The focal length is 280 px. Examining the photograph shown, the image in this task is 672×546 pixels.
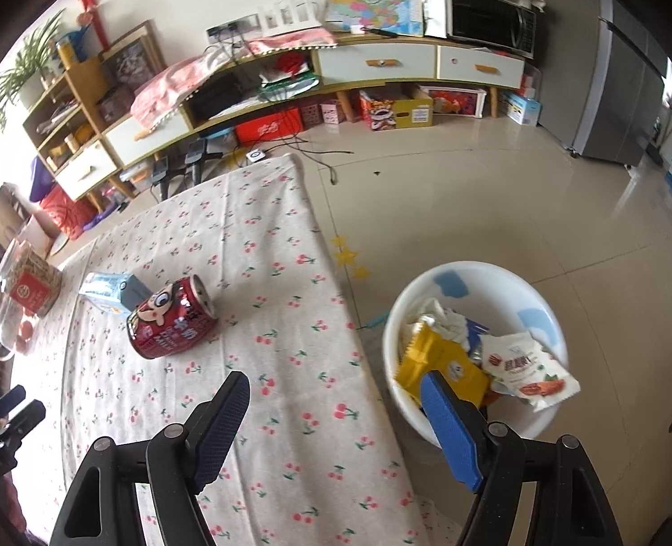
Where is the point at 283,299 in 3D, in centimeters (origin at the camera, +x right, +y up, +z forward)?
(-4.9, -2.4, 25.3)

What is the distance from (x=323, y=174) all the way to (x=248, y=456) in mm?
853

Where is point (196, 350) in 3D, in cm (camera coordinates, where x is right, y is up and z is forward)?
(-13.3, -7.0, 23.0)

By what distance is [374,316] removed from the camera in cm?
57.6

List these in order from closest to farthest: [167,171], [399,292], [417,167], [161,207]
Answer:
1. [161,207]
2. [399,292]
3. [417,167]
4. [167,171]

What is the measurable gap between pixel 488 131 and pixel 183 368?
137.0 cm

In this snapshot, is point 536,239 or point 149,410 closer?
point 149,410

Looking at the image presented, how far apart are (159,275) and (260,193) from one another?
16.9cm

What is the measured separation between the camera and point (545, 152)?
0.91 metres

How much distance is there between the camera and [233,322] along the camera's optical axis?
9.48 inches

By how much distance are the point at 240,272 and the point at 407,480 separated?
0.806 ft

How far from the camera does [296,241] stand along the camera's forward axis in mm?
294

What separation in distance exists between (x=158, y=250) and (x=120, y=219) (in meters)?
1.08

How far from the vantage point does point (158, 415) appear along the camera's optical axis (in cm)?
19.5

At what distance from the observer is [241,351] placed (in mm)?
224

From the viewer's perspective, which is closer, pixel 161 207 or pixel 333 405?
pixel 333 405

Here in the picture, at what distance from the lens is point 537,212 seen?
2.305 ft

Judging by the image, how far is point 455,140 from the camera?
0.96m

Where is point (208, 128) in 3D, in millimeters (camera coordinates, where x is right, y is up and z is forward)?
(-535, 634, 974)

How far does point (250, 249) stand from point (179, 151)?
1.06 metres

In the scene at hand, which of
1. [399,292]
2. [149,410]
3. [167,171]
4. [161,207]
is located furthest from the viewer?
[167,171]

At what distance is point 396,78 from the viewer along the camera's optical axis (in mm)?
907

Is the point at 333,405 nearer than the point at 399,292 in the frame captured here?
Yes
